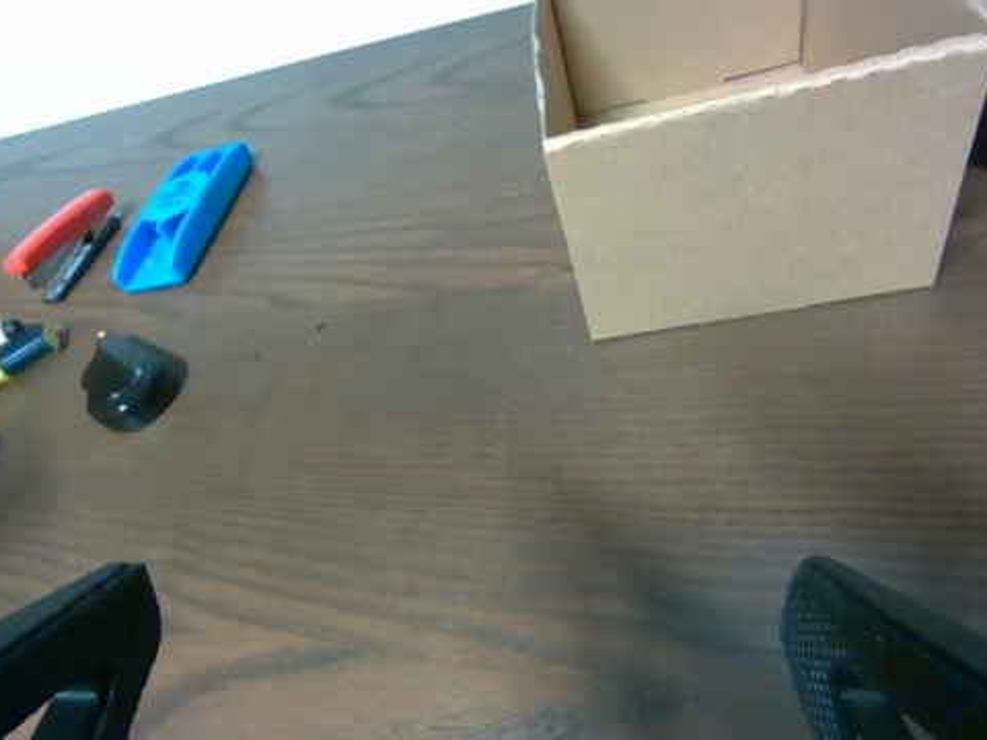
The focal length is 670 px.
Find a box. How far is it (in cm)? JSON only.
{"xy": [759, 122], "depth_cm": 20.2}
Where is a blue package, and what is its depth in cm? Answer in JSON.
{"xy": [169, 237], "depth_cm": 44.3}
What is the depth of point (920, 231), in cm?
23.1
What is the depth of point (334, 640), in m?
0.241
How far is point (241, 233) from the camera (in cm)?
45.6
